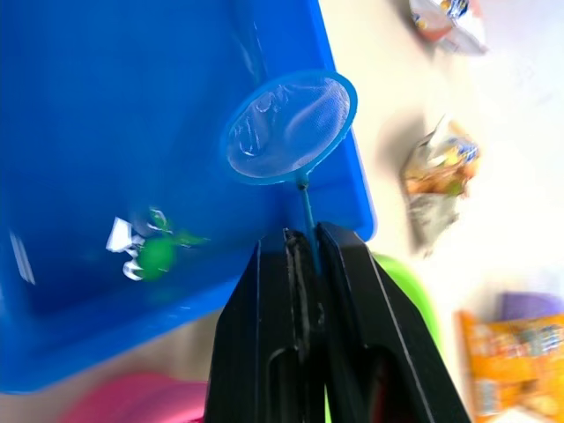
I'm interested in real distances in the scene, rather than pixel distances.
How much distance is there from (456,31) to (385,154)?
0.24m

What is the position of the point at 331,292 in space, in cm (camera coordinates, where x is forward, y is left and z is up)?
(6.9, -1.0, -1.7)

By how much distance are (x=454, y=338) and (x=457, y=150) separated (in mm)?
213

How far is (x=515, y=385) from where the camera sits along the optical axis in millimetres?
409

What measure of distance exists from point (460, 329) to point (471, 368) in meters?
0.05

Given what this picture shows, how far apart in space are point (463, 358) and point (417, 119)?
28.6cm

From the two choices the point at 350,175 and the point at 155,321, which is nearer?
the point at 155,321

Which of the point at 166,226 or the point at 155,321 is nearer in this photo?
the point at 155,321

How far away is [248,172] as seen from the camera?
17.8 cm

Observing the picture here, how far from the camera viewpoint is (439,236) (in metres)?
0.39

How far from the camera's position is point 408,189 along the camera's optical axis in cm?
37.5

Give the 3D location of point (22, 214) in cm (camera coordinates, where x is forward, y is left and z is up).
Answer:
(16.4, 12.5, -0.3)

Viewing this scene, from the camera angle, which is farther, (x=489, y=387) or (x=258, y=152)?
(x=489, y=387)

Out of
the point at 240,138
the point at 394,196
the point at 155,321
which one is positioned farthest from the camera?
the point at 394,196

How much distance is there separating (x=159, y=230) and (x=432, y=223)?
0.984 ft

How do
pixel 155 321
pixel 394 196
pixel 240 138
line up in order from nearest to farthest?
1. pixel 155 321
2. pixel 240 138
3. pixel 394 196

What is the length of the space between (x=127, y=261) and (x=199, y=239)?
43 millimetres

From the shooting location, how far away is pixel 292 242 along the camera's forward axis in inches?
3.24

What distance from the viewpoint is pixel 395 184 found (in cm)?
36.4

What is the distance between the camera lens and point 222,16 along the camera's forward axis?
0.815ft

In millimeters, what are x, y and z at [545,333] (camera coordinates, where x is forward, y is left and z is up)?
(417, -325, -153)

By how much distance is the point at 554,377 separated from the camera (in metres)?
0.41

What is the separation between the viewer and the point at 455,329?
15.52 inches
